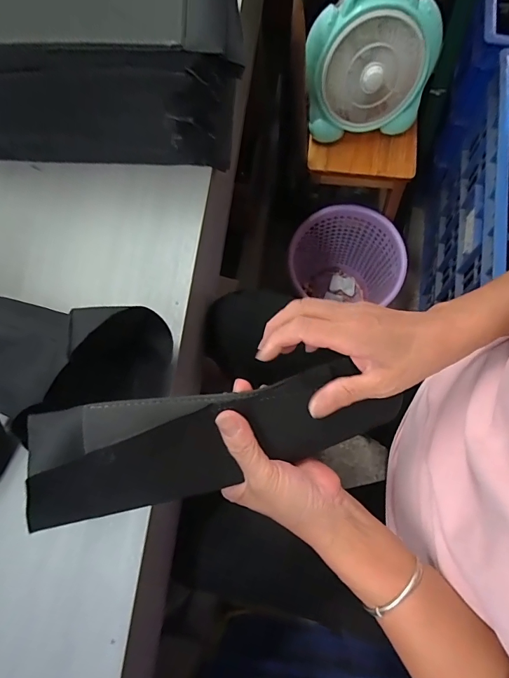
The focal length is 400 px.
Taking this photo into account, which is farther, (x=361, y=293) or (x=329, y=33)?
(x=361, y=293)

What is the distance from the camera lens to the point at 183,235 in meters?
0.492

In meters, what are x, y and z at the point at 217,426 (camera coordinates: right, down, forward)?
(-0.025, 0.066, 0.292)

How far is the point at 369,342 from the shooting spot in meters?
0.299

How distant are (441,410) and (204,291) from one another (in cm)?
35.8

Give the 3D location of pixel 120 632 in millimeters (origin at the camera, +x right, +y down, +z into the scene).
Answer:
(-123, 273, 346)

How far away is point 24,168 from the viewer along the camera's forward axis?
54.1cm

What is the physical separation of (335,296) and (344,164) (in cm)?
38.8

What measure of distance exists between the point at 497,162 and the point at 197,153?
63.1cm

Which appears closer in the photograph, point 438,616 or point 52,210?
point 438,616

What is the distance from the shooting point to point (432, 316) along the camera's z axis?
315mm

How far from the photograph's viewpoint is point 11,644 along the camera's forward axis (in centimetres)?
36.0

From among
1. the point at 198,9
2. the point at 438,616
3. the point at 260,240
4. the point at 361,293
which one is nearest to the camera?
the point at 438,616

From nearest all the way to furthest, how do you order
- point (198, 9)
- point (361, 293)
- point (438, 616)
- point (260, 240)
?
point (438, 616), point (198, 9), point (260, 240), point (361, 293)

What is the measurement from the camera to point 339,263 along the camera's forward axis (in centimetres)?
119.1

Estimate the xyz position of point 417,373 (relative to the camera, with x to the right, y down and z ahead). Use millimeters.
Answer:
(126, 28, 297)

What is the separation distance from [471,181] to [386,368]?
32.78 inches

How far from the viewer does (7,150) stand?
53.1 centimetres

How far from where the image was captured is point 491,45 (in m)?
0.877

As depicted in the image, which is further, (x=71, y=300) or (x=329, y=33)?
(x=329, y=33)

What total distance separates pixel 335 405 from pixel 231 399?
81 mm

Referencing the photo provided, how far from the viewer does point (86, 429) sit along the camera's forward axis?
0.284m

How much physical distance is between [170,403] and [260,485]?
9.1cm
